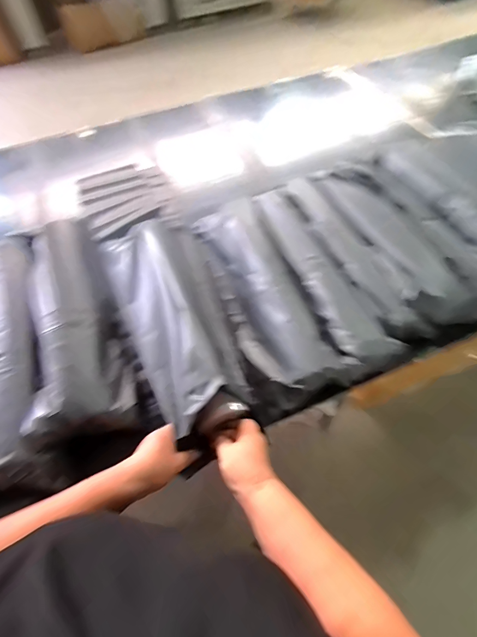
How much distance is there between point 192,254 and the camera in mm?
817

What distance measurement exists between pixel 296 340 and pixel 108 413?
341 millimetres

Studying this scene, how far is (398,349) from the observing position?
0.56 meters

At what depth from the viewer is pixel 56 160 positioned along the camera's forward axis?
1.21 m

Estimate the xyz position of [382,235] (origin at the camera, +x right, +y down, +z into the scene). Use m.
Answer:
(0.311, -0.178, 0.693)

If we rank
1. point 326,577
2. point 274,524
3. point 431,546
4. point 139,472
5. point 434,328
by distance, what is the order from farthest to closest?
point 431,546, point 434,328, point 139,472, point 274,524, point 326,577

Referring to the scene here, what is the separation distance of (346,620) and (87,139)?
1.47 m

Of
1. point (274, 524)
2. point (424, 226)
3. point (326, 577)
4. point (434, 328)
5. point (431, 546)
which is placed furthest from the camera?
point (431, 546)

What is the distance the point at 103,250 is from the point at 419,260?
68.4 cm

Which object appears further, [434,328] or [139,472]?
[434,328]

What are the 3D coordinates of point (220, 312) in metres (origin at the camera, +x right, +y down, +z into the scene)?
(-0.040, -0.013, 0.706)

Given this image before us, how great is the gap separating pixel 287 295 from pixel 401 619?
469mm

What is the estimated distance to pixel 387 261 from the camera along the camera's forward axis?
65.6 centimetres

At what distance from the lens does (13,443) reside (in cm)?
47.7

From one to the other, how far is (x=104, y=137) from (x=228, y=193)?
2.195ft

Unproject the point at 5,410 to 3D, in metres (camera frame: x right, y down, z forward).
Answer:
(-0.369, 0.145, 0.509)

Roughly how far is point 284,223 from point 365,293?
0.813 feet

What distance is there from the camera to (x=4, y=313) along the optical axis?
622 mm

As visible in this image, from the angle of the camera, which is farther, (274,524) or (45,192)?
(45,192)

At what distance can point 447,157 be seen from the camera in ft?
3.06

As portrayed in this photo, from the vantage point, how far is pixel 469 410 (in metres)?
1.76

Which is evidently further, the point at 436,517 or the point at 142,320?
the point at 436,517

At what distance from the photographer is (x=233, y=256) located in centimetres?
74.4
